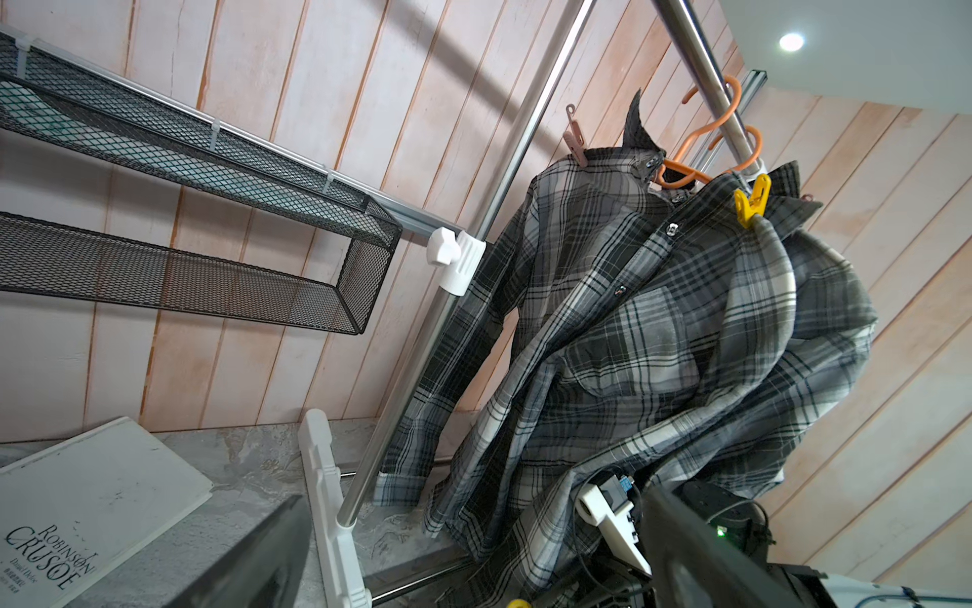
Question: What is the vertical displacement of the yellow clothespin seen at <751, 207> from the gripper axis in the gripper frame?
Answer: The TCP, moving up or down in the tool frame to center on the yellow clothespin seen at <751, 207>, needs to go 2.4 cm up.

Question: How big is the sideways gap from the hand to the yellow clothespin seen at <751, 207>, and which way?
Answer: In the left-right direction, the yellow clothespin seen at <751, 207> is displaced from the claw by 26.2 cm right.

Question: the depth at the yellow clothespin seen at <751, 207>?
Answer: The estimated depth of the yellow clothespin seen at <751, 207> from the camera is 32.4 cm.

